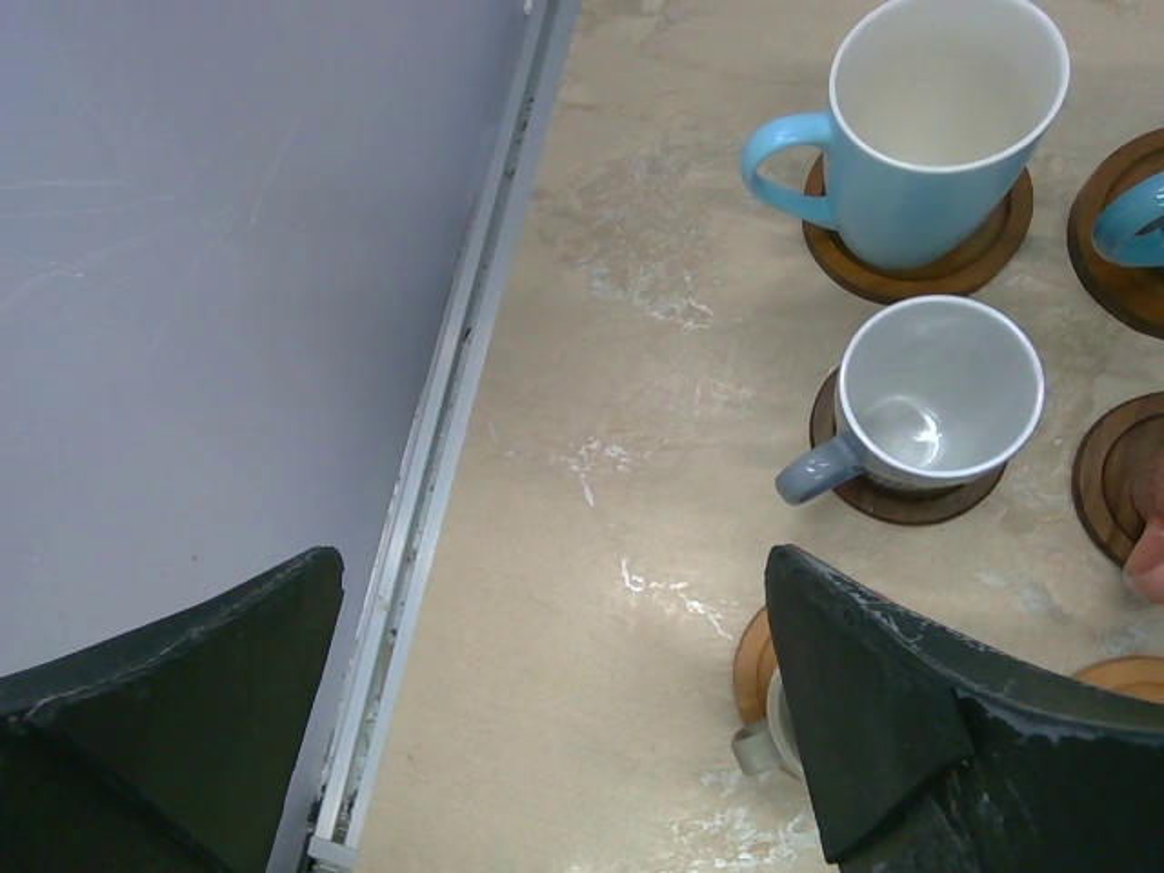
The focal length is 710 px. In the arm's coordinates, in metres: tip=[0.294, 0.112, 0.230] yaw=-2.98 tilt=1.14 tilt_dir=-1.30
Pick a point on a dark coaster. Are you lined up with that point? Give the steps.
Dark coaster: at (979, 259)
Going straight down, the gripper lands at: (672, 617)
Gap right in the image ≈ 0.160 m
Gap up in the image ≈ 0.167 m
Image right, in the arm's axes = (cos(yaw), sin(yaw)) = (cos(-2.98), sin(-2.98)) = (-0.987, -0.161)
Image up, in the arm's axes = (-sin(yaw), cos(yaw)) = (0.161, -0.987)
Move = gap right × image right + gap up × image up = 0.160 × (-0.987, -0.161) + 0.167 × (0.161, -0.987) = (-0.131, -0.191) m
New position = tip + move = (0.294, 0.112) + (-0.131, -0.191) = (0.163, -0.079) m
Length of the move = √((-0.131)² + (-0.191)²) = 0.232 m
Lined up (within 0.02 m)? 0.232 ≥ 0.02, so no
